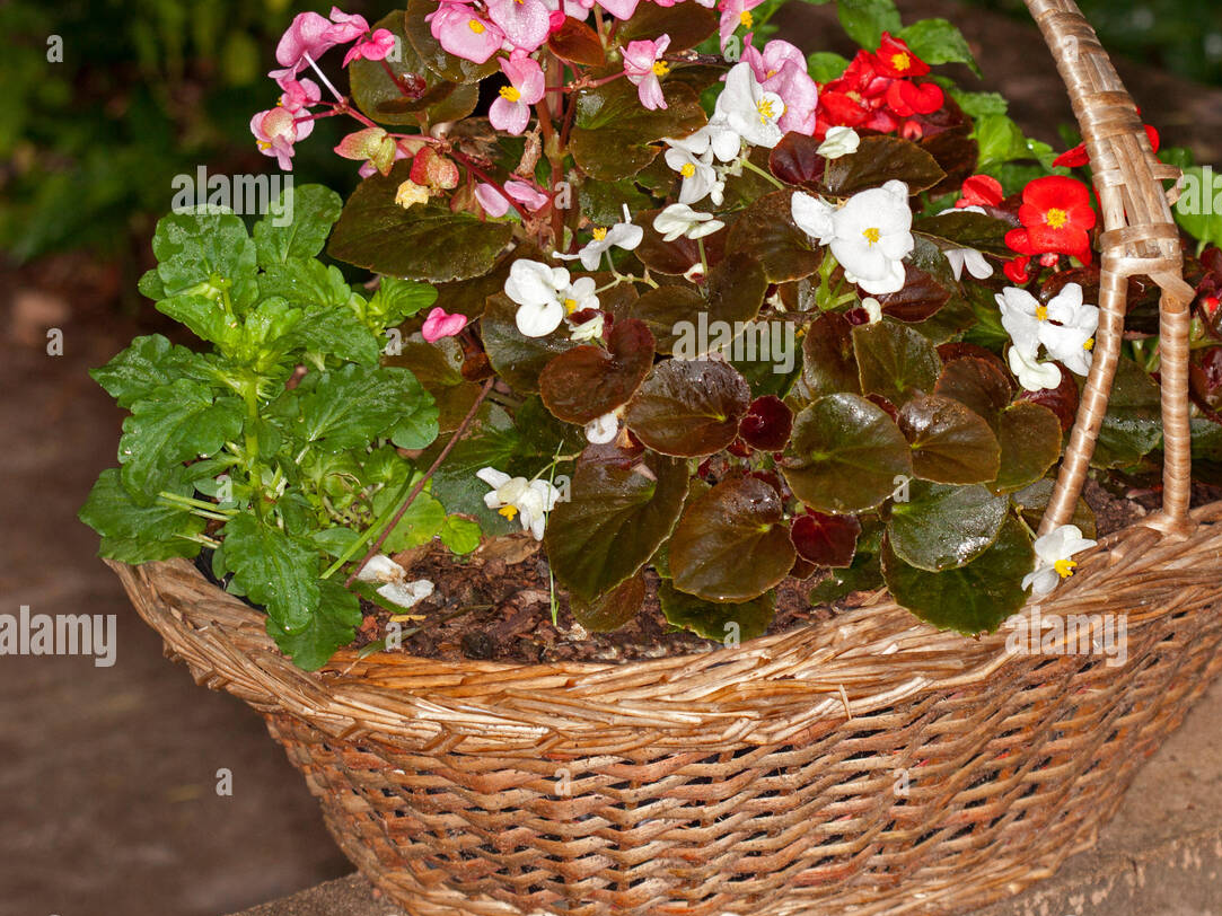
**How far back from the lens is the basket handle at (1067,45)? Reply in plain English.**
The basket handle at (1067,45) has a depth from the camera of 73.9cm.

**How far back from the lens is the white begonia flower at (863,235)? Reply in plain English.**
The white begonia flower at (863,235) has a depth from the camera of 74.5cm.

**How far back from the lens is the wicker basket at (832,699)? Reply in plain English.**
The wicker basket at (832,699) has a depth from the camera of 73.5cm.

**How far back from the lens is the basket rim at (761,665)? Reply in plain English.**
The basket rim at (761,665) has a depth from the camera of 72.4cm.

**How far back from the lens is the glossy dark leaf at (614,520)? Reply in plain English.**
The glossy dark leaf at (614,520) has a depth from the camera of 75.5cm.

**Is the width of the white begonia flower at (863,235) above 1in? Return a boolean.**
True

